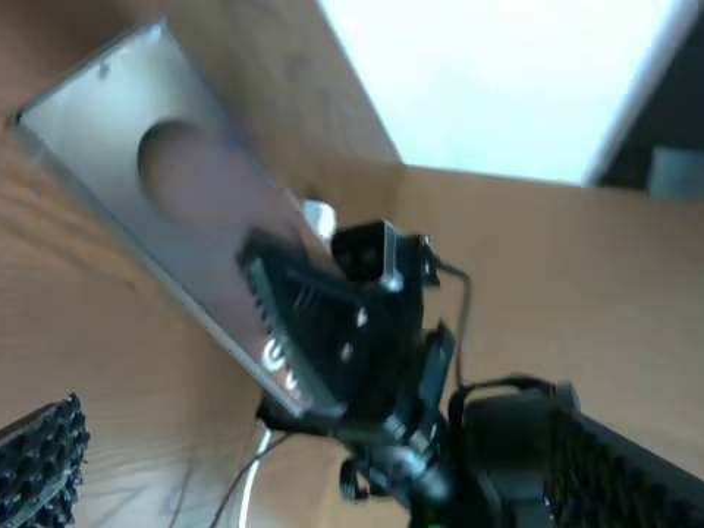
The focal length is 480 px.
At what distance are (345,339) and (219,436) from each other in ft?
1.214

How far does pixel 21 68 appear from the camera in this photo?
242mm

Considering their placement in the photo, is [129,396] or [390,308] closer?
[390,308]

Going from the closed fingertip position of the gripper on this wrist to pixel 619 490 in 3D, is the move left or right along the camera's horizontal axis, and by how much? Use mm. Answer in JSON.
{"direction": "right", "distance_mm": 49}

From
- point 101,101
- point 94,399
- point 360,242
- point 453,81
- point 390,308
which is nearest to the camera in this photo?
point 101,101

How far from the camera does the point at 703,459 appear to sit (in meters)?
0.765

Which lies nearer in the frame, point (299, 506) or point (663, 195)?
point (299, 506)

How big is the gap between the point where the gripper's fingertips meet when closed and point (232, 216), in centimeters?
11.5

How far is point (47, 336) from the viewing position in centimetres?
28.9

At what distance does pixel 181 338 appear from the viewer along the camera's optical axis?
0.421 metres

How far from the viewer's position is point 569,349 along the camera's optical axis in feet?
2.812

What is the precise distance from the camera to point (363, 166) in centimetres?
79.8

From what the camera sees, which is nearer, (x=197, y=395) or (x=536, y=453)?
(x=536, y=453)

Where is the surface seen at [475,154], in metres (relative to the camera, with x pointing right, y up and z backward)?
(0.231, 0.205, -0.907)

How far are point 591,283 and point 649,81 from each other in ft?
1.277

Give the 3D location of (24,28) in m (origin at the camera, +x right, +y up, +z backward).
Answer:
(-0.173, 0.124, -0.239)

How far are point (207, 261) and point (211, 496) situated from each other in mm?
456

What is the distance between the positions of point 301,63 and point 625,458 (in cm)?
53.2

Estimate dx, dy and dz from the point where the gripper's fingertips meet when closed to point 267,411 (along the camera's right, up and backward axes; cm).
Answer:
(-3.8, -4.3, -15.1)

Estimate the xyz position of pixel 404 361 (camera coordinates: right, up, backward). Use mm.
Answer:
(24, -46, -225)

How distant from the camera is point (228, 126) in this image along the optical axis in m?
0.189

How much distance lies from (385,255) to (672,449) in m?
0.772

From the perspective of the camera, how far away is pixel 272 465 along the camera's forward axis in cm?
65.0

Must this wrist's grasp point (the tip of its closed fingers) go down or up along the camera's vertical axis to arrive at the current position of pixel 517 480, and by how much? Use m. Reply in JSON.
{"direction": "down", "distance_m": 0.073}

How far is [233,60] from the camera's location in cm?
41.4

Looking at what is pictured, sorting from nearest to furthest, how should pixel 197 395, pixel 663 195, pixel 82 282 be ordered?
pixel 82 282 → pixel 197 395 → pixel 663 195

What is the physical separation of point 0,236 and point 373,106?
634 mm
